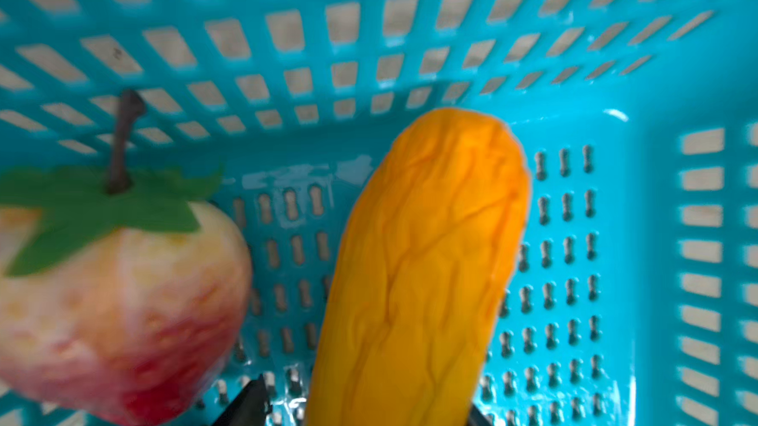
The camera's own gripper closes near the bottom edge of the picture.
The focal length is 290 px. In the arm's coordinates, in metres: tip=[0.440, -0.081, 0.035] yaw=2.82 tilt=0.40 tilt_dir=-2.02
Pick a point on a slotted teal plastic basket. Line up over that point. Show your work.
Slotted teal plastic basket: pixel (628, 81)
Going straight down, the gripper lands at: (350, 400)
Gap right in the image ≈ 0.086 m
Gap up in the image ≈ 0.095 m
Image right, in the arm's axes = (cos(yaw), sin(yaw)) = (cos(2.82), sin(2.82)) = (-0.949, 0.316)
Image up, in the arm's axes = (-sin(yaw), cos(yaw)) = (-0.316, -0.949)
Move = gap right × image right + gap up × image up = 0.086 × (-0.949, 0.316) + 0.095 × (-0.316, -0.949) = (-0.112, -0.063) m
Target = tip + move = (0.440, -0.081) + (-0.112, -0.063) = (0.328, -0.144) m
Length of the move = √((-0.112)² + (-0.063)²) = 0.129 m
Lined up before the move (within 0.02 m)? 0.129 ≥ 0.02, so no
